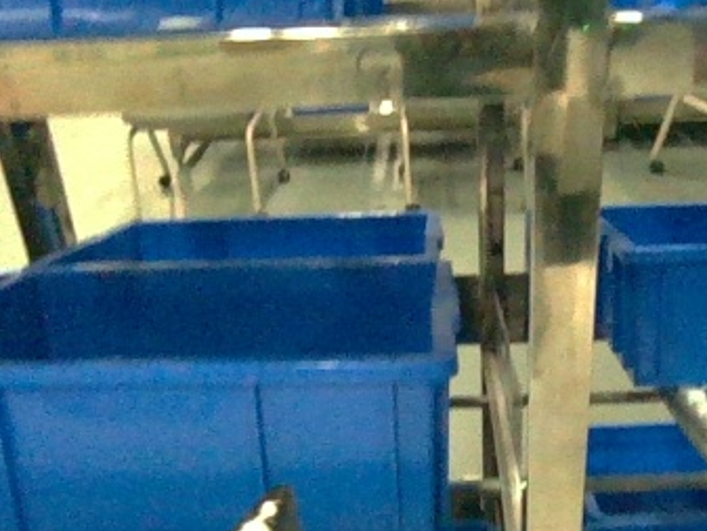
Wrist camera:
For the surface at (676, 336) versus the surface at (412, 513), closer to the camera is the surface at (412, 513).
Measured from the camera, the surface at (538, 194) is 48 cm away.
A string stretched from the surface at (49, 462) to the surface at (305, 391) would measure 20 cm.
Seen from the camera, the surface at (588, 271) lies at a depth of 49 cm.
